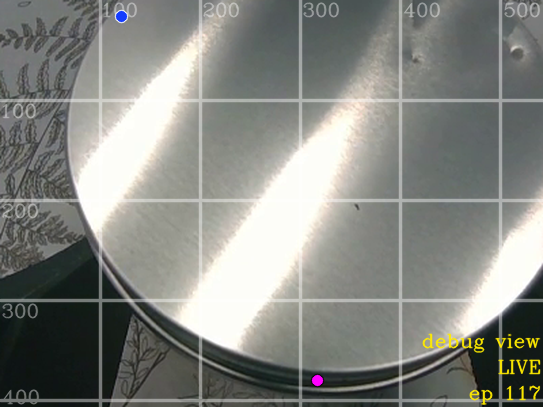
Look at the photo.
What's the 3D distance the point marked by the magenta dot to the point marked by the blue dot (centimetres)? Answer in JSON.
{"value_cm": 6.8}

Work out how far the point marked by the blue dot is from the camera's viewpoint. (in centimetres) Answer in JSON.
{"value_cm": 9.3}

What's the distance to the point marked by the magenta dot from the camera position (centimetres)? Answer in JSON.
{"value_cm": 7.3}

